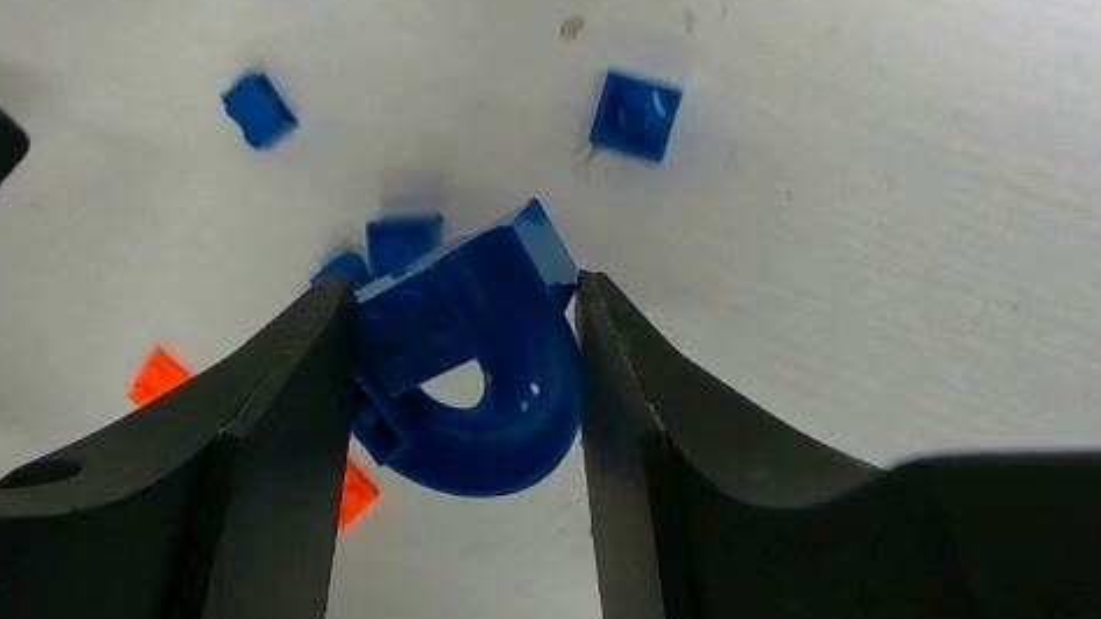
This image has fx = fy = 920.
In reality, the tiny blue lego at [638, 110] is 0.6 inches wide.
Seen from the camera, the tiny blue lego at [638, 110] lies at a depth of 7.4 inches.
